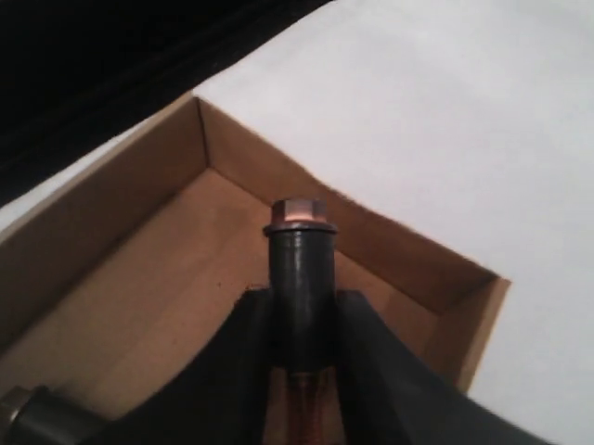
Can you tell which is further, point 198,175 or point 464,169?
point 464,169

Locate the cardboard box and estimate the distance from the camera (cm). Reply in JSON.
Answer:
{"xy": [140, 185], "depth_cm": 19.1}

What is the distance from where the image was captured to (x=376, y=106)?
26.3 cm

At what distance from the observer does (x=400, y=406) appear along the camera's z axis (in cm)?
6.8

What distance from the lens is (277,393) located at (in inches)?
6.85

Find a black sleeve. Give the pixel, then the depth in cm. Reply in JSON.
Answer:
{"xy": [299, 269], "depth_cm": 11.5}

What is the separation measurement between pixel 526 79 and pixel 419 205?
0.131m

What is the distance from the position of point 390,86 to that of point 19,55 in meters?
0.195

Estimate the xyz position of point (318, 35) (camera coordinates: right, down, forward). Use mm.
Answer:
(13, -105, 288)

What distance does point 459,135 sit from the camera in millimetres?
259

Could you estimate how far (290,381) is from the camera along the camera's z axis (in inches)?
4.39

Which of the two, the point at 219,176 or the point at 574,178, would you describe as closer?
the point at 219,176

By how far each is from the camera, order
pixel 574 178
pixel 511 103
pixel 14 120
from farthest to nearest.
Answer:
pixel 511 103, pixel 574 178, pixel 14 120

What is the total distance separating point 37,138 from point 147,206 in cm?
7.0

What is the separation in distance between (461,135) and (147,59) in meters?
0.182

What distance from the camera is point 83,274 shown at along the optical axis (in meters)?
0.188

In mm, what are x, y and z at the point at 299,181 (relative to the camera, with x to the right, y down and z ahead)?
(1, -9, 185)

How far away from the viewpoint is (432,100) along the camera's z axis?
271 millimetres

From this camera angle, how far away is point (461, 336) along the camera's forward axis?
159 millimetres
